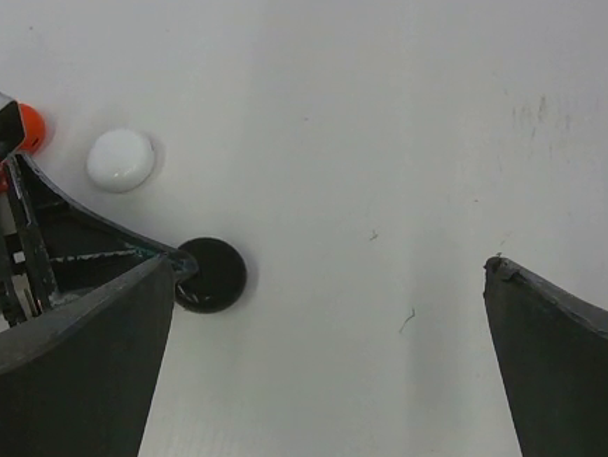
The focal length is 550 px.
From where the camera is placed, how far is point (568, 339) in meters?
0.095

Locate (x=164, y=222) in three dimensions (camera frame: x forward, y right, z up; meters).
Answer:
(0.383, -0.096, 0.005)

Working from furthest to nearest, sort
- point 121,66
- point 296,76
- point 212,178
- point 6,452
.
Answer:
point 121,66, point 296,76, point 212,178, point 6,452

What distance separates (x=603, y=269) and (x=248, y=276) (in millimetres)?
217

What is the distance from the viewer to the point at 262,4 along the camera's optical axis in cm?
45.9

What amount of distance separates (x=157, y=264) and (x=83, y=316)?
1.52 inches

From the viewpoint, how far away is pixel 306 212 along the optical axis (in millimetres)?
369

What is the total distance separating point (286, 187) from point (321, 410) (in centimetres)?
14.8

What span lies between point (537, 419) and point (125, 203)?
33.8cm

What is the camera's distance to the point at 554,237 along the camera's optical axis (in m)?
0.332

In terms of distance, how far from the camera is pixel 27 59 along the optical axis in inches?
18.70

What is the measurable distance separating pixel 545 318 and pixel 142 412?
9.1 centimetres

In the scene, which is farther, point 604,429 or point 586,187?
point 586,187

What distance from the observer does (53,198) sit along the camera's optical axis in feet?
1.034

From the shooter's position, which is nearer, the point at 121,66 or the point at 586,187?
the point at 586,187

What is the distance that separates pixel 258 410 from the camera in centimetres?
31.9

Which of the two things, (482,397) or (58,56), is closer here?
(482,397)

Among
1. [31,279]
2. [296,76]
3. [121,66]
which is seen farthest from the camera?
[121,66]

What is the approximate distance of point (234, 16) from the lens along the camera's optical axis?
45.9 cm

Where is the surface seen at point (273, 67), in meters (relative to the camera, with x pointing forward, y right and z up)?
(0.427, -0.023, 0.126)

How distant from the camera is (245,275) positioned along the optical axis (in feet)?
1.139

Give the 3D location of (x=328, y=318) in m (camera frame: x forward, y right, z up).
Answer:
(0.335, 0.015, -0.055)

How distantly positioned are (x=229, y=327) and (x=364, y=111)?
180 millimetres
